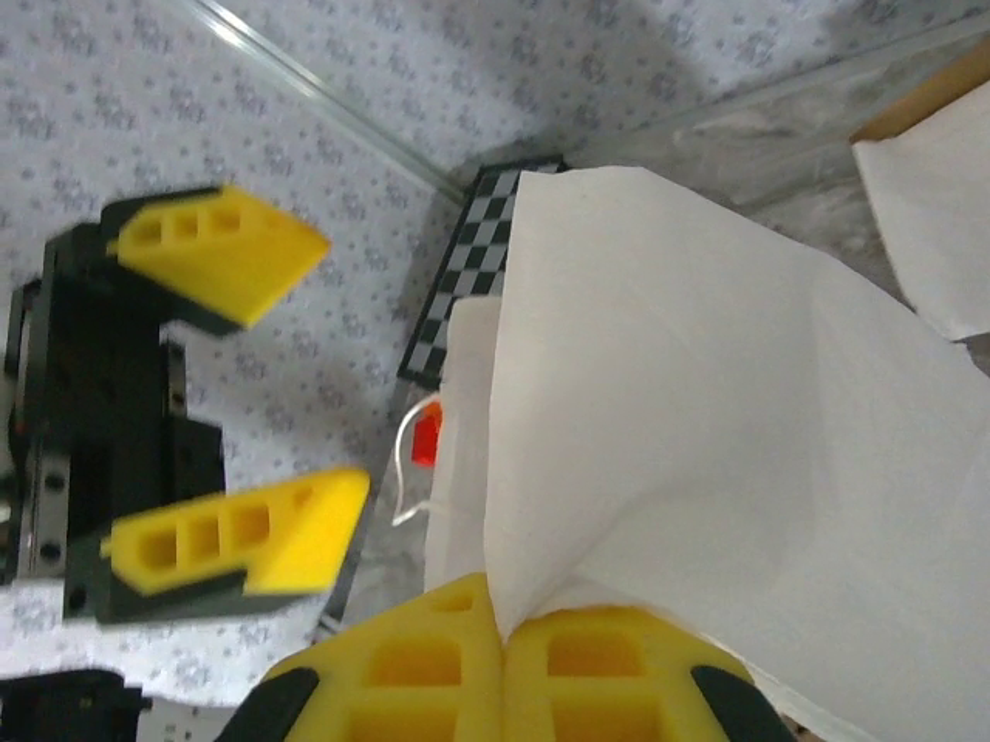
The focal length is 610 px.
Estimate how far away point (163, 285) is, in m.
0.204
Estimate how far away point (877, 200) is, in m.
0.467
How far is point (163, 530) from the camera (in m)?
0.153
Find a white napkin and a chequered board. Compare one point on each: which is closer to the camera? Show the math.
White napkin: pixel (925, 176), depth ≈ 47.0 cm
Chequered board: pixel (472, 269), depth ≈ 86.5 cm
Comparison: 47.0 < 86.5
Closer to the camera: white napkin
